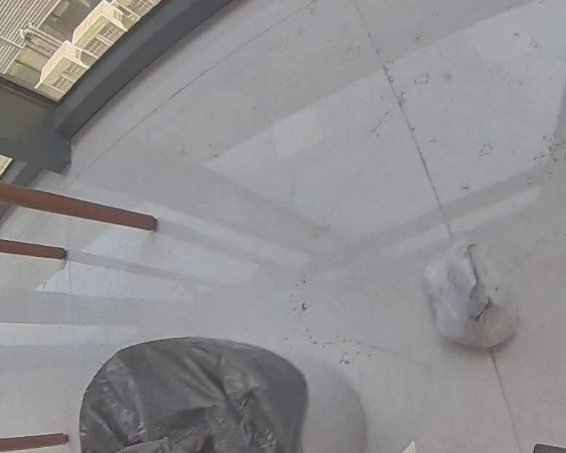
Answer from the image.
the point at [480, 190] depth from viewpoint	407 millimeters.
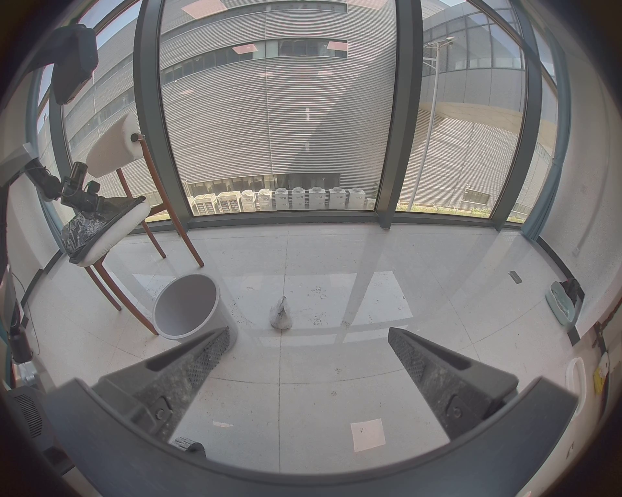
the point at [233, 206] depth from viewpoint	1130 millimeters.
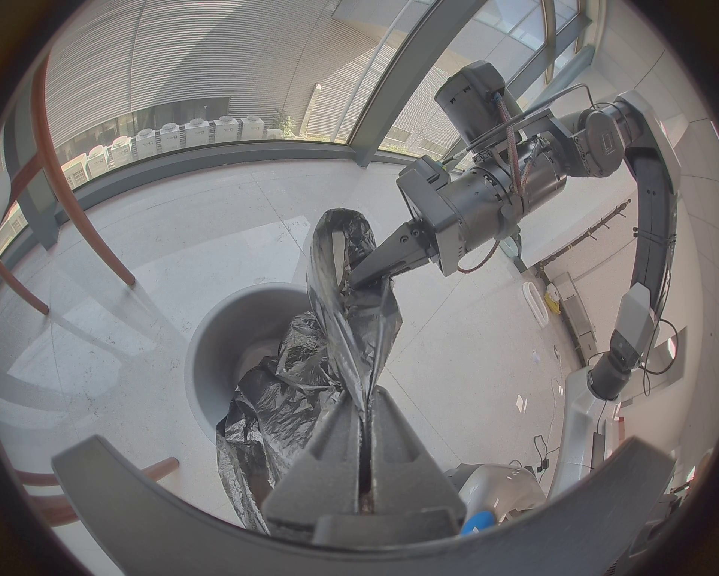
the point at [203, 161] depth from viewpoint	532 millimeters.
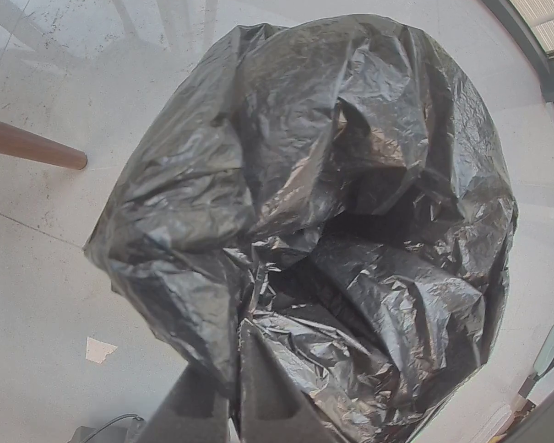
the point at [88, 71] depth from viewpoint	266 millimeters.
